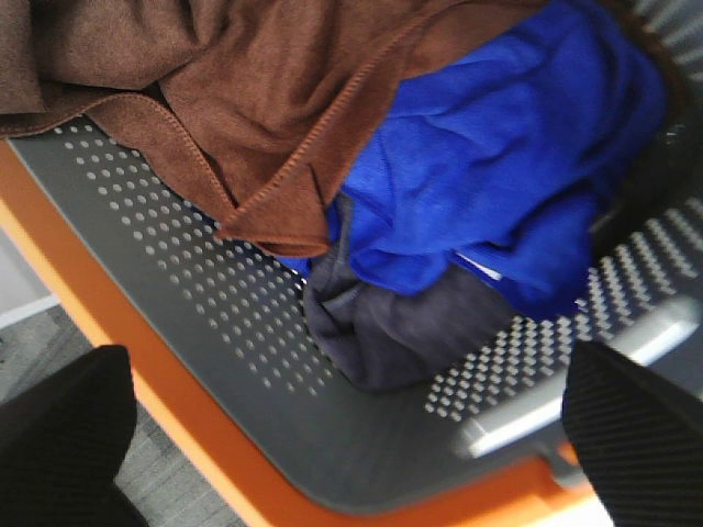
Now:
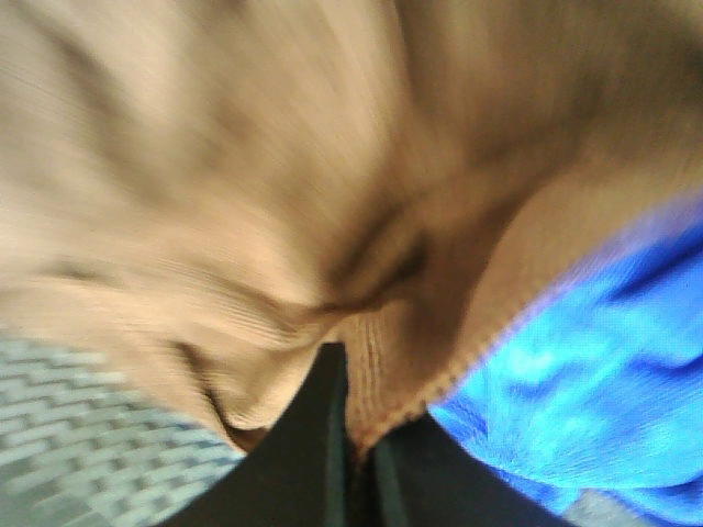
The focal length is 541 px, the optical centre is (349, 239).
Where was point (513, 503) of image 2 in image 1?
on the gripper
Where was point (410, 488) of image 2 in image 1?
on the gripper
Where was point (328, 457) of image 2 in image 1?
on the gripper
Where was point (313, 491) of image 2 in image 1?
on the gripper
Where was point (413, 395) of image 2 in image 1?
moved
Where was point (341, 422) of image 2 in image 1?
on the gripper
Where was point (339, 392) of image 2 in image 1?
on the gripper
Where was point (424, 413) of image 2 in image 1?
on the gripper
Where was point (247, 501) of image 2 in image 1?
on the gripper
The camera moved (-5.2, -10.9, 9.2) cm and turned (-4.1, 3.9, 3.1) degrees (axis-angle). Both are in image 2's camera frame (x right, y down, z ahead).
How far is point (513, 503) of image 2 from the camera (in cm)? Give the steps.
Match in image 1: it moves with the camera, so can't triangulate
Estimated depth ≈ 6.3 cm
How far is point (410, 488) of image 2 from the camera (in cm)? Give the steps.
Match in image 1: it moves with the camera, so can't triangulate
Estimated depth ≈ 6.6 cm
